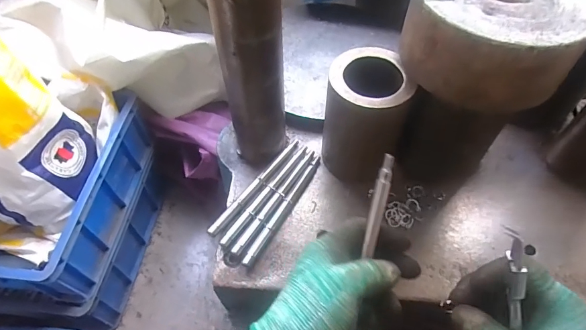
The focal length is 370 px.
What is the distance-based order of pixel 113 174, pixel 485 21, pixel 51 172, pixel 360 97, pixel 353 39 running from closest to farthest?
1. pixel 485 21
2. pixel 360 97
3. pixel 353 39
4. pixel 51 172
5. pixel 113 174

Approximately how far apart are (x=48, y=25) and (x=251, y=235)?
0.622 metres

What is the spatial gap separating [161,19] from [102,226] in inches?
18.26

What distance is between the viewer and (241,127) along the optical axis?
445mm

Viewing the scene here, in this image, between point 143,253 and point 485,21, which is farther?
point 143,253

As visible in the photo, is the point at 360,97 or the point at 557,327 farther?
the point at 360,97

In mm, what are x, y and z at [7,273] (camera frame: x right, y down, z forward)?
(-431, 164, 562)

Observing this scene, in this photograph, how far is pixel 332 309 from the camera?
264mm

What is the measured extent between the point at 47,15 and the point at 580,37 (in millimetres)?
821

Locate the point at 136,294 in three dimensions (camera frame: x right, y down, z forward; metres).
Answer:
(-0.342, 0.282, 0.814)

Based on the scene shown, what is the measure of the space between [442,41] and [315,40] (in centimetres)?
31.5

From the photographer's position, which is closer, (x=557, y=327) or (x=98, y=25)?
(x=557, y=327)

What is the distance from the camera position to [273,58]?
14.40 inches

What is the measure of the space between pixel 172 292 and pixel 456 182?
0.618 meters

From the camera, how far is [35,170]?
0.624m

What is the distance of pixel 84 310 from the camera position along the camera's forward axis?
2.167 ft

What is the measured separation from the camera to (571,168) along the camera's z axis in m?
0.453

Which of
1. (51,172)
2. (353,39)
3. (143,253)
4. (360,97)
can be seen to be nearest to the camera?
(360,97)

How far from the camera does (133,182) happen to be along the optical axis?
79.7cm

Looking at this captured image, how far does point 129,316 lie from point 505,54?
0.825m

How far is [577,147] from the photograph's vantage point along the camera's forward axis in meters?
0.436

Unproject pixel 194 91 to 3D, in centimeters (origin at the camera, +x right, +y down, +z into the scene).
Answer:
(-22.7, -16.8, 85.5)

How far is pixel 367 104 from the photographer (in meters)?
0.354
